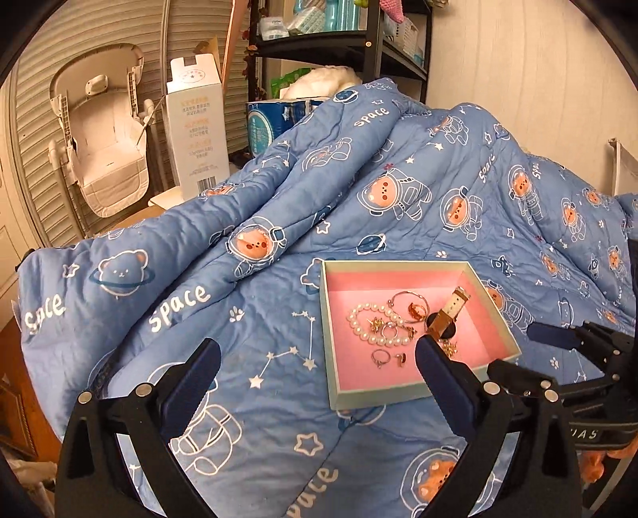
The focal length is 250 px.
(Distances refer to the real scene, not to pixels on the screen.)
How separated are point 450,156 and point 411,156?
0.069m

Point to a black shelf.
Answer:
[339,44]

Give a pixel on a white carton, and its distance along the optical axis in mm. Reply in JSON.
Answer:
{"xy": [197, 132], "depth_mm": 386}

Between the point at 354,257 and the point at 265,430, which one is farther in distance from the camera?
the point at 354,257

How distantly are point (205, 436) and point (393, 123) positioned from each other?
1.648ft

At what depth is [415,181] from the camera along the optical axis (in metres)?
0.324

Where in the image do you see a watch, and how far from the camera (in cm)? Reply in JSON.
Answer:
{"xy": [449, 315], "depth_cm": 21.9}

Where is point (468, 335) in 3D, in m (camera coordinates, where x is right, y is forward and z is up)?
(0.185, 0.253, -0.083)

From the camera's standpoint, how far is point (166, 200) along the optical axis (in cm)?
50.7

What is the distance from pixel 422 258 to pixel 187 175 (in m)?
0.473

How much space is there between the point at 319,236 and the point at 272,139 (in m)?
0.285

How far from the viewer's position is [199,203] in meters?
0.275

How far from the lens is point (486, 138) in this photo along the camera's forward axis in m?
0.327

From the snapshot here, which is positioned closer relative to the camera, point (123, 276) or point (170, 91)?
point (123, 276)

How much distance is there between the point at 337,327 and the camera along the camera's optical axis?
259 millimetres

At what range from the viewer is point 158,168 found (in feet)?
3.016

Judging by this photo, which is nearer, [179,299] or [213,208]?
[179,299]

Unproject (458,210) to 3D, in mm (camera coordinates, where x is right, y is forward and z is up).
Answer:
(239, 362, 99)

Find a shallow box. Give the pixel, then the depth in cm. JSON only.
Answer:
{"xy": [407, 389], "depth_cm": 16.9}

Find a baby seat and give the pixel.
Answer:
(102,136)

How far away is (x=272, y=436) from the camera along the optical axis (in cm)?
16.1

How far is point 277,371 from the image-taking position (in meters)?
0.208

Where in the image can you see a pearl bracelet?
(361, 324)
